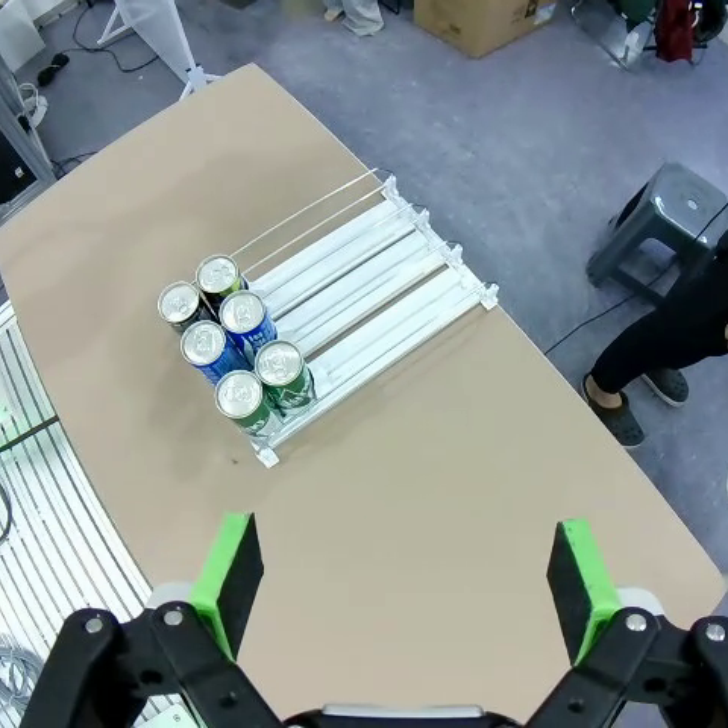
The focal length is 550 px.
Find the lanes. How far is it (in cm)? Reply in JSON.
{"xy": [369, 273], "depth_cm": 74.7}
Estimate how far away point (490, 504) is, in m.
0.662
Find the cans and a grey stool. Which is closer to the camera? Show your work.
Cans: pixel (234, 357), depth ≈ 60.3 cm
Grey stool: pixel (671, 220), depth ≈ 136.1 cm
Comparison: 60.3 < 136.1
Answer: cans
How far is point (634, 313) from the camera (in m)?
1.731
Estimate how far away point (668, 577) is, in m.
0.635
